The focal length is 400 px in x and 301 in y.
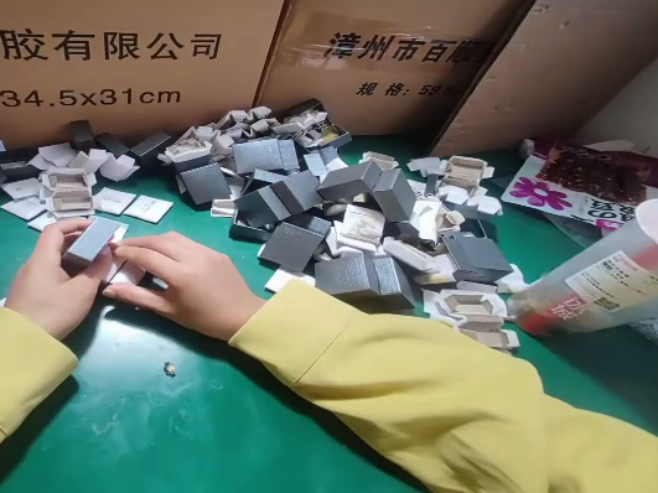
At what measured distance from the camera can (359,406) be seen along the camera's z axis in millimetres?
305

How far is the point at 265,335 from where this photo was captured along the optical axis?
304 mm

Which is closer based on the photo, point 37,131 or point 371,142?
point 37,131

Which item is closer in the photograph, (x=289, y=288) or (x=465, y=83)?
(x=289, y=288)

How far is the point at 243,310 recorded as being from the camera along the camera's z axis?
0.31 metres

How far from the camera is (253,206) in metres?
0.42

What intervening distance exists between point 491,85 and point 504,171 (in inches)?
7.01

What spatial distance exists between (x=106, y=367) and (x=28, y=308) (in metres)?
0.09

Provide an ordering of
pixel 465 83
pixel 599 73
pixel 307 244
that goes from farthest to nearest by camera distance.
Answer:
pixel 599 73 > pixel 465 83 > pixel 307 244

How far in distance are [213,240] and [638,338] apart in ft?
1.39

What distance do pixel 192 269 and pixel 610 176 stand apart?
2.092ft

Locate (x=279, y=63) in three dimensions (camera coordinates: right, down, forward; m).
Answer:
(-0.053, -0.289, 0.437)

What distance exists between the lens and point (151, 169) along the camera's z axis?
0.43m

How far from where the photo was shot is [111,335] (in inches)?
12.04

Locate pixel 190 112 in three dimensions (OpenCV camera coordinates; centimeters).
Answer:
(-15.8, -20.7, 41.9)

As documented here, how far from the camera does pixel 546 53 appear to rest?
553 mm

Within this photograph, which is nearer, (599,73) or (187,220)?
(187,220)

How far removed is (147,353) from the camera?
309 mm

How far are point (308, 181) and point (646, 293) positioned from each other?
26.0cm

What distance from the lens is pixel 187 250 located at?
30.0 centimetres

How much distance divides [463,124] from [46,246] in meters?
0.58

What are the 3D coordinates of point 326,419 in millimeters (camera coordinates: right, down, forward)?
(-8, 162, 333)

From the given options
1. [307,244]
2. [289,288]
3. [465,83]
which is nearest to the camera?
[289,288]
